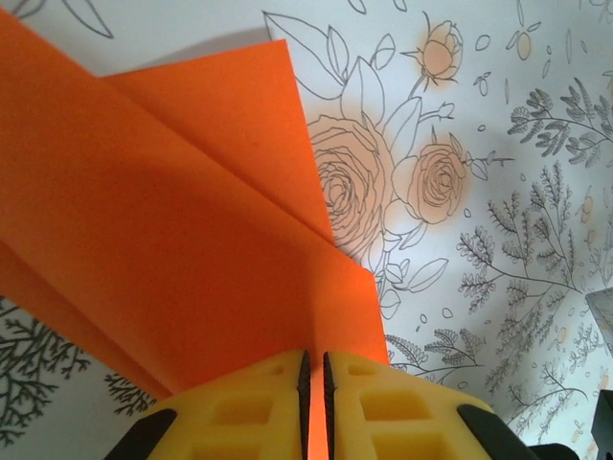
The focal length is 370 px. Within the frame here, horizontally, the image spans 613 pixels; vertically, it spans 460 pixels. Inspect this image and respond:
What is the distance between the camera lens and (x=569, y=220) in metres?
0.180

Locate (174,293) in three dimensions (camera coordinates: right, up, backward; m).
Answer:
(-0.026, -0.012, -0.071)

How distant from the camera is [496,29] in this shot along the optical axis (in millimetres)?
125

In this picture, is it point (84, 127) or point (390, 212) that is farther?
point (390, 212)

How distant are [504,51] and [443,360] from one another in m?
0.114

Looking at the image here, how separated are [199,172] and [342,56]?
1.93 inches

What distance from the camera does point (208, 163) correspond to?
0.238 feet

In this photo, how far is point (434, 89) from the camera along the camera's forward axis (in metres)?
0.114

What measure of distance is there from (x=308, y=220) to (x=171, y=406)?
4.8 cm

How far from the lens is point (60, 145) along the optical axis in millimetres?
60

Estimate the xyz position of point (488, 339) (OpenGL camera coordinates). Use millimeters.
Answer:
(75, -46, -155)

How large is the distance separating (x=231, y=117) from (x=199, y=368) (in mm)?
52

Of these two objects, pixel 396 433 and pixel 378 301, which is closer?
pixel 396 433

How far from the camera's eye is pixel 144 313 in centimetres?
6.9

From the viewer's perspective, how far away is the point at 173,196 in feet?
0.228

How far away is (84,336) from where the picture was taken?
0.226 feet

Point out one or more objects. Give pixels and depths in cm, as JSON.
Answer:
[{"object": "sheet", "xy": [192, 240], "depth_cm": 7.2}, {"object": "desk", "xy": [517, 192], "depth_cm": 14.9}]

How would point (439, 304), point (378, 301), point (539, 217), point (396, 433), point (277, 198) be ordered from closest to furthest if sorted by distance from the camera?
point (396, 433) → point (277, 198) → point (378, 301) → point (439, 304) → point (539, 217)
